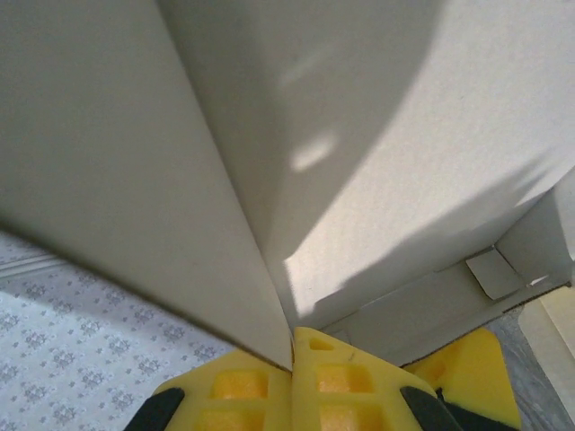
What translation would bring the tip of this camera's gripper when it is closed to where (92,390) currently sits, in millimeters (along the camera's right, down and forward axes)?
(-443, 358, 690)

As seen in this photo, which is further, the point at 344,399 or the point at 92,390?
the point at 92,390

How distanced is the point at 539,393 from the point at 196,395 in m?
0.23

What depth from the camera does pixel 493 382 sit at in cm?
14.7

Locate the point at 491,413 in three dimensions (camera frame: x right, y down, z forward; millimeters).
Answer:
(84, 82, 144)

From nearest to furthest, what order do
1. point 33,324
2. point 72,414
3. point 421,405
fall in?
point 421,405, point 72,414, point 33,324

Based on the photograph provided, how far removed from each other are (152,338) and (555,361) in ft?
2.65

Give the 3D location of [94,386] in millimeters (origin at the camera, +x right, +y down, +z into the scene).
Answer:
(-439, 387, 786)

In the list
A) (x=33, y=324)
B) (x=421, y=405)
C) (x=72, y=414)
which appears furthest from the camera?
(x=33, y=324)

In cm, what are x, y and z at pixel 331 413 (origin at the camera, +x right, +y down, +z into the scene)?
(0.7, 3.3, 5.9)

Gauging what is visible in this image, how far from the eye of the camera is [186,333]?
32.12 inches

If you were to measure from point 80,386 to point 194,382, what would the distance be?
3.028ft

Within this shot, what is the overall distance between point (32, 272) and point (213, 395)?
3.375ft

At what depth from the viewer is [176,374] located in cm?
78.8

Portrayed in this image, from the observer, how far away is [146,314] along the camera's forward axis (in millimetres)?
833

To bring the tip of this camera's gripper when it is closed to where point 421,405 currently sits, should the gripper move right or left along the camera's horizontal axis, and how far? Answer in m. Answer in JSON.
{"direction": "right", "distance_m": 0.021}

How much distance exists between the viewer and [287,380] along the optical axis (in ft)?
0.22

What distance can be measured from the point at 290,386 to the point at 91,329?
0.93 meters

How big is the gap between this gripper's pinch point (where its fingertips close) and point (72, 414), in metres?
0.92

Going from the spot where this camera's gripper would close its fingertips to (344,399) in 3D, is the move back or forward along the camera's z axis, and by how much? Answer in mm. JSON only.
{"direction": "back", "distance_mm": 33}

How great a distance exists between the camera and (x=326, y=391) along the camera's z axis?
68 millimetres

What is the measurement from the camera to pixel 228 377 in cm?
7.5

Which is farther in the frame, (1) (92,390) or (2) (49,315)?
(2) (49,315)

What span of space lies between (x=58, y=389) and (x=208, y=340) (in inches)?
13.89

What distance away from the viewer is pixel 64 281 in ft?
2.84

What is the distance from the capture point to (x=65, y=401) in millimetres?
778
